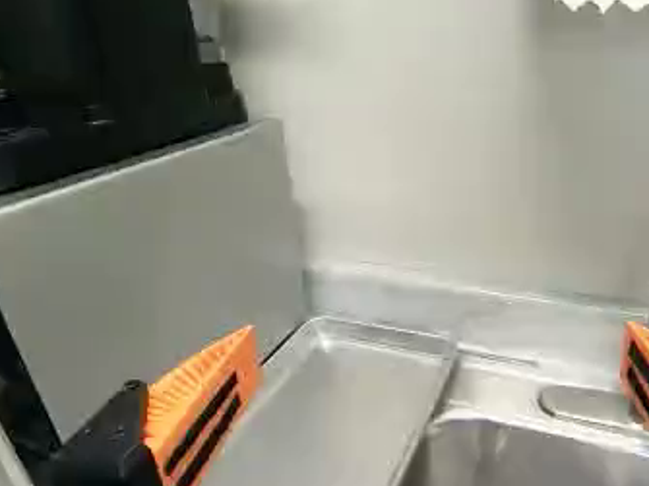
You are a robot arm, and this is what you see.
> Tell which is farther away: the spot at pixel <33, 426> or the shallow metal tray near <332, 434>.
The more distant is the shallow metal tray near <332, 434>.
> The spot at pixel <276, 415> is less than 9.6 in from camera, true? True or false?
false
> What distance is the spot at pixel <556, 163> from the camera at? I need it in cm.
The depth is 51.1 cm.
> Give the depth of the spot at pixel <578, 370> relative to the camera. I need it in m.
That's 0.560 m.
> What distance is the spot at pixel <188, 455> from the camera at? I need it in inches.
Roughly 5.9 in from the viewpoint.
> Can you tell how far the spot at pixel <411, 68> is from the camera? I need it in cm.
Close to 55.6 cm.
